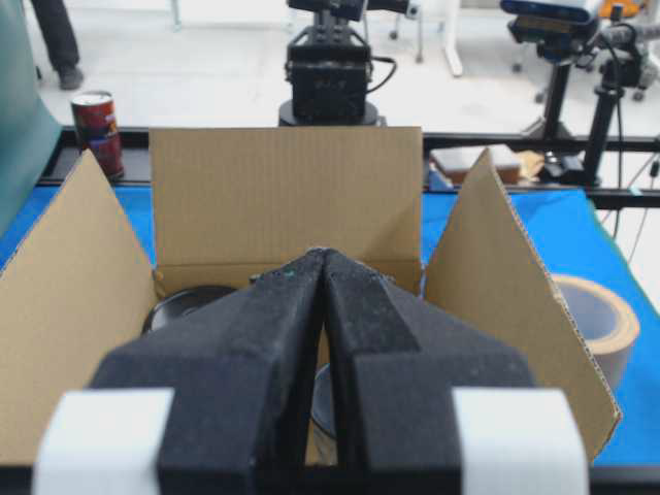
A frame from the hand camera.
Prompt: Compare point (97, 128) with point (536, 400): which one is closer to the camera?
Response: Point (536, 400).

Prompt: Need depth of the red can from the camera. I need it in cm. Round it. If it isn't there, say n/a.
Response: Roughly 70 centimeters.

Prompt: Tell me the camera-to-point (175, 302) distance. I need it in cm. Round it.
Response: Roughly 44 centimeters.

